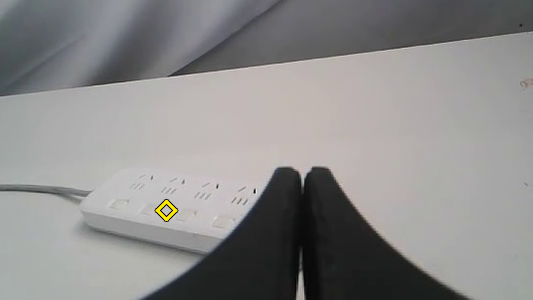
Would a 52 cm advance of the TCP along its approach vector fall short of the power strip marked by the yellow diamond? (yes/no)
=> no
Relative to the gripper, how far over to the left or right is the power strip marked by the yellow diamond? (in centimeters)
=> 11.3 cm to the left
